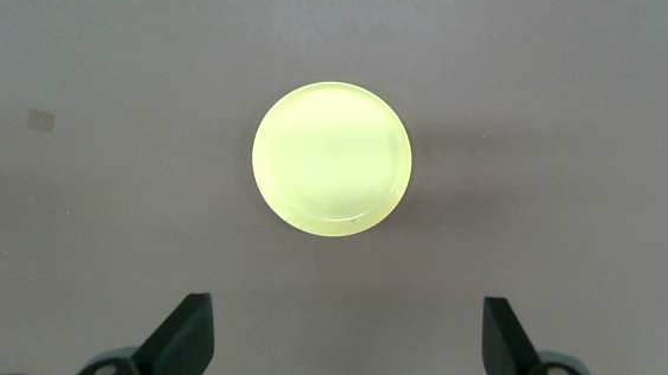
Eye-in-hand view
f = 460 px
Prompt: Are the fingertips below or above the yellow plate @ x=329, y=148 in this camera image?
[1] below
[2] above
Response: [1] below

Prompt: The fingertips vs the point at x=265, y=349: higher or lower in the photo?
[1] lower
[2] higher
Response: [2] higher

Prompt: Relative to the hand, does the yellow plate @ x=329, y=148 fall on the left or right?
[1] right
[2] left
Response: [2] left

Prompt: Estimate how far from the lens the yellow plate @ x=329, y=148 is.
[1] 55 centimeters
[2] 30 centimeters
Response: [1] 55 centimeters

